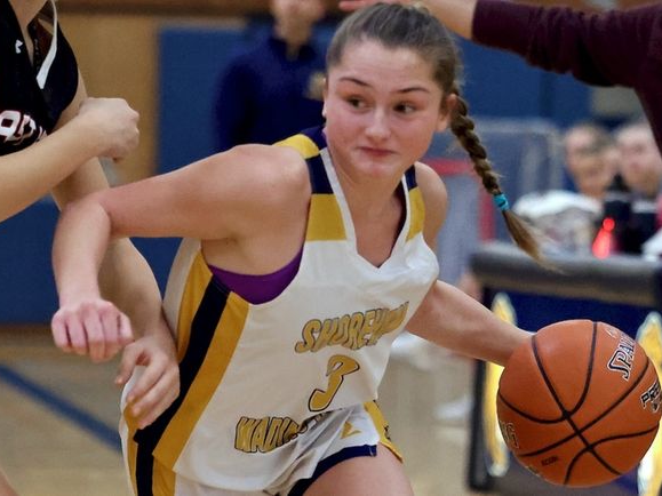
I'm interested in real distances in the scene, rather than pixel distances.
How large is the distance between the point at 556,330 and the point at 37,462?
22.9 feet

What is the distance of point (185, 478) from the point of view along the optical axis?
6257 millimetres

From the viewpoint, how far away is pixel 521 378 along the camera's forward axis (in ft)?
21.0

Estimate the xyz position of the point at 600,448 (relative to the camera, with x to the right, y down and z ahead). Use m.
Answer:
(0.64, 0.48, 6.34)

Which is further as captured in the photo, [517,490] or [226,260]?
[517,490]

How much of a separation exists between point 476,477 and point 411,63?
21.9 ft

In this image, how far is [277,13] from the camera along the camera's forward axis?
49.6 ft

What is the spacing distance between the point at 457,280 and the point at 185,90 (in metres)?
2.98

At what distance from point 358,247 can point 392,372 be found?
41.3 feet

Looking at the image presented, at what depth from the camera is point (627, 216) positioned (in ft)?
41.3

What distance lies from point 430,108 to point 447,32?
0.38 meters

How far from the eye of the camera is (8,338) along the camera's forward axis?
67.0 feet

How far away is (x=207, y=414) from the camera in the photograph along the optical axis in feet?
19.9

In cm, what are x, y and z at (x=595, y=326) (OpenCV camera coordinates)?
(64, 19, 647)

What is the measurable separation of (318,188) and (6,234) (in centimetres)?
1431

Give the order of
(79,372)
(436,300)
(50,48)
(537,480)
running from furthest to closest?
(79,372), (537,480), (436,300), (50,48)

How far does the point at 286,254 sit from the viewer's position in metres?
5.78

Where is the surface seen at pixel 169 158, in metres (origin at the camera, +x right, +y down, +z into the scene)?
(-1.27, -0.71, 21.03)

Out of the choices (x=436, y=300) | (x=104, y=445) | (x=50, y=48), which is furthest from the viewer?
(x=104, y=445)

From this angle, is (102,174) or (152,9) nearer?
(102,174)

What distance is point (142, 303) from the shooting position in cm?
600

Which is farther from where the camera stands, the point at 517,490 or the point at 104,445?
the point at 104,445

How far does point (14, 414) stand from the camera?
15.5 metres
